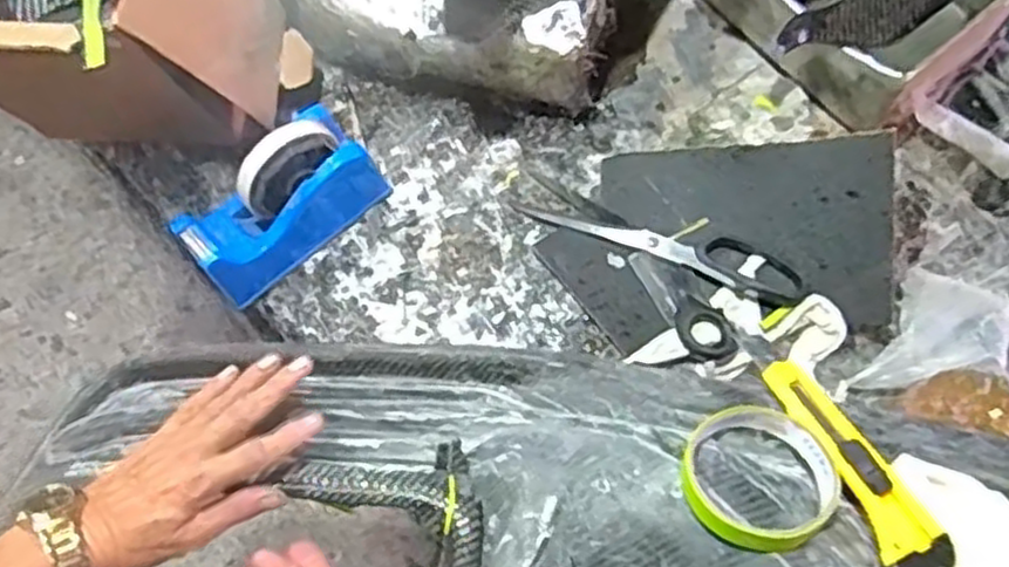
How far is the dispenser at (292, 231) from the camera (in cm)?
65.1
